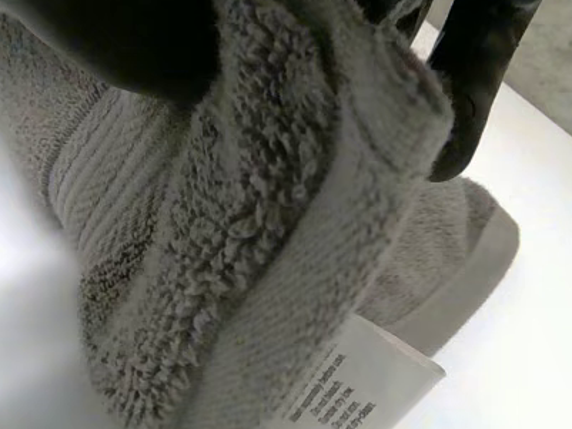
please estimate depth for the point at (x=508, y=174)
~0.460 metres
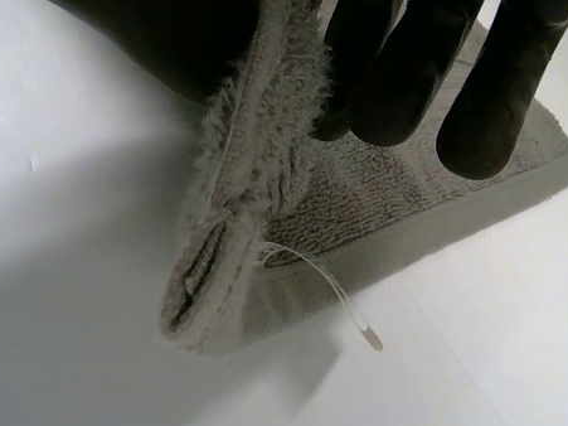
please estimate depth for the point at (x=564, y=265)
~0.277 metres
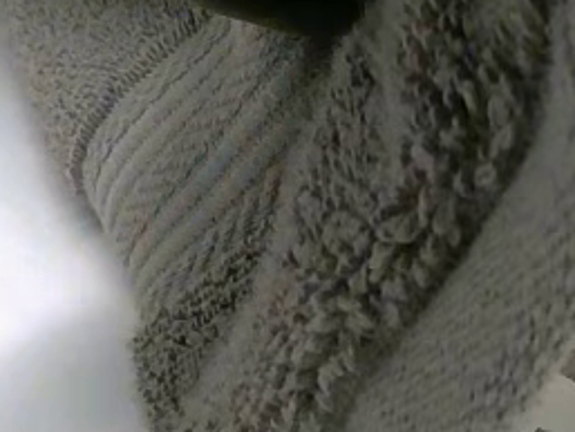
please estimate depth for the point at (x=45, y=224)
~0.197 metres
